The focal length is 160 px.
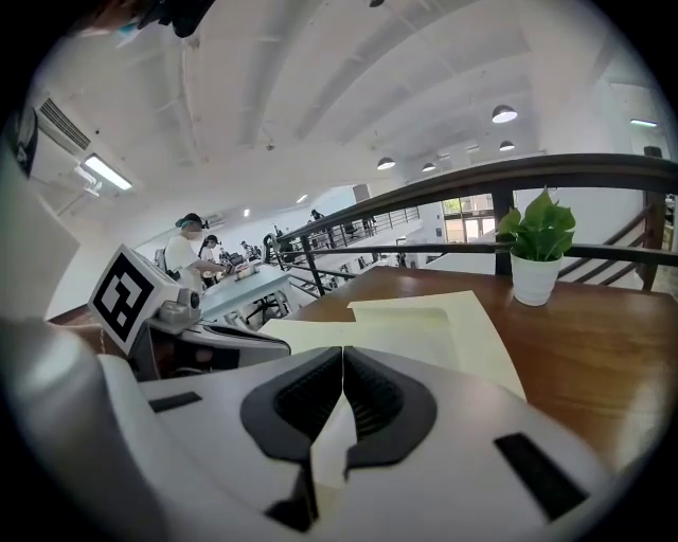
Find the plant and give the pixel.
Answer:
[539, 253]

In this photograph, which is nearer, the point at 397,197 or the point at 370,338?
the point at 370,338

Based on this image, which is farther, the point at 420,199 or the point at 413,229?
the point at 413,229

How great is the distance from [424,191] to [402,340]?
444 millimetres

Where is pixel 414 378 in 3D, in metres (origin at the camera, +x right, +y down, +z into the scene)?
(0.033, 0.049, 0.060)

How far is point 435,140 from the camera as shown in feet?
12.674

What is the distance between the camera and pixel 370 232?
5.612 meters

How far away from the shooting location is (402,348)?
0.236 metres

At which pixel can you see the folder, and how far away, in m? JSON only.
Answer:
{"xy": [424, 328], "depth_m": 0.251}

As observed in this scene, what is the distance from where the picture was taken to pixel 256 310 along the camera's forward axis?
215.5cm

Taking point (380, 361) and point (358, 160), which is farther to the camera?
point (358, 160)

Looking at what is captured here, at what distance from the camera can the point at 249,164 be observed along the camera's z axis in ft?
9.932

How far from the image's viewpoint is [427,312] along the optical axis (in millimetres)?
242

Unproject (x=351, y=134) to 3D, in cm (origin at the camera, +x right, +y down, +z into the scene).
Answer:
(25.8, -358.3, 350.1)

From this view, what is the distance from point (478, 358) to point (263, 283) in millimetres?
1038

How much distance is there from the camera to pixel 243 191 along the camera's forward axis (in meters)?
3.236

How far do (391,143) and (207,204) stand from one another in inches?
213.33

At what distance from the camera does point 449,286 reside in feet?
1.207

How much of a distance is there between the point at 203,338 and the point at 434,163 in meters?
6.660
